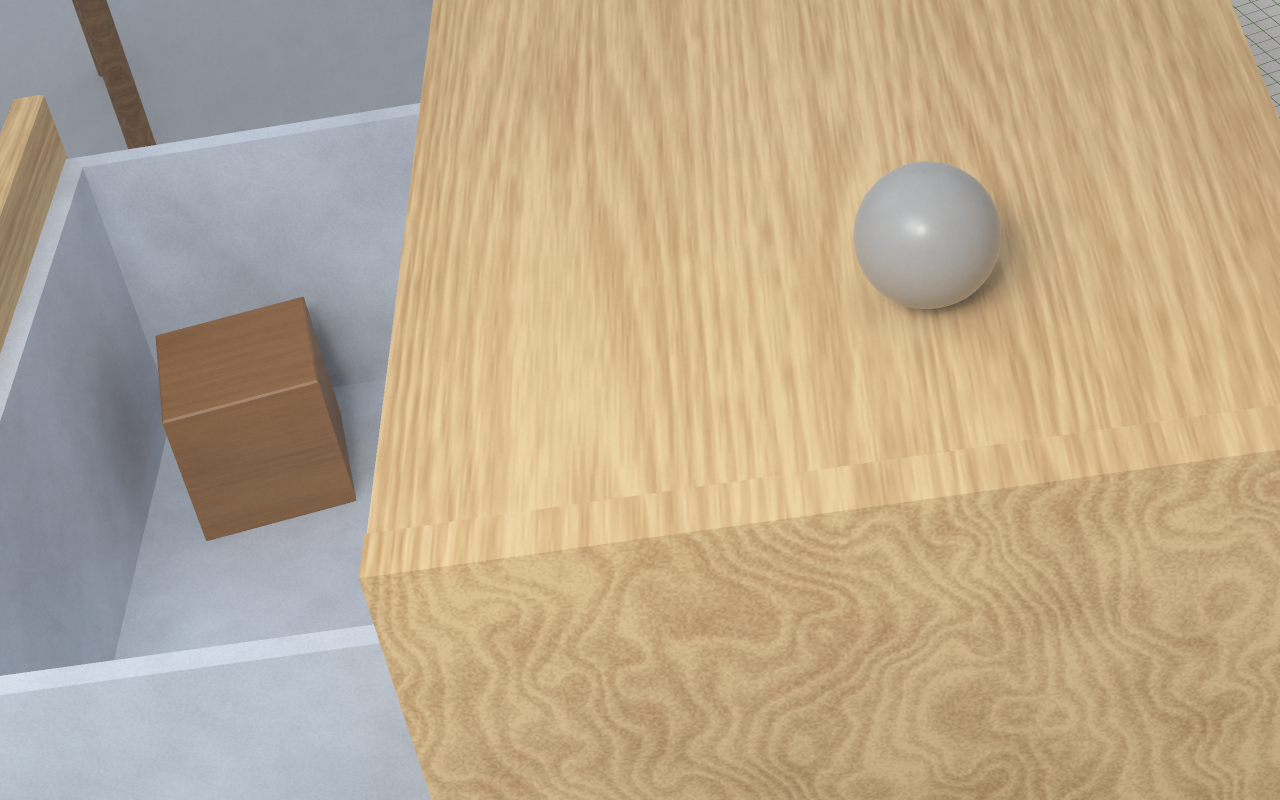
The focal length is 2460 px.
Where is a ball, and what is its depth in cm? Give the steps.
Pixel: (927, 235)
Edge pixels: (875, 287), (979, 183)
Size in pixels = √((979 − 875)² + (287 − 183)²) = 147 px
Physical size ≈ 3.9 cm
Distance from the camera = focal length × physical size ÷ size in pixels = 2460 × 3.9 ÷ 147 = 65.3 cm
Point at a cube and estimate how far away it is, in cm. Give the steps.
Pixel: (253, 419)
Edge pixels: (224, 317), (279, 521)
Size in pixels = √((279 − 224)² + (521 − 317)²) = 211 px
Physical size ≈ 8.0 cm
Distance from the camera = focal length × physical size ÷ size in pixels = 2460 × 8.0 ÷ 211 = 93.3 cm
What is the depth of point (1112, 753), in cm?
66.3
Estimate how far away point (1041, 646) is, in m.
0.639
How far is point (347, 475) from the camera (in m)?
0.908
